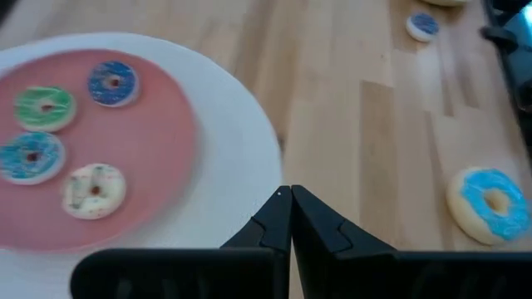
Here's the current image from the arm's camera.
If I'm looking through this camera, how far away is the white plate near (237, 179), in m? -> 0.269 m.
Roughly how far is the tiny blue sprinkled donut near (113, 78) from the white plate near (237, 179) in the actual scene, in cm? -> 16.1 cm.
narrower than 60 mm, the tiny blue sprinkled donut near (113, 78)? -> Yes.
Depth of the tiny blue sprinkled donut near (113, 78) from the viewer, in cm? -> 26.8 cm.
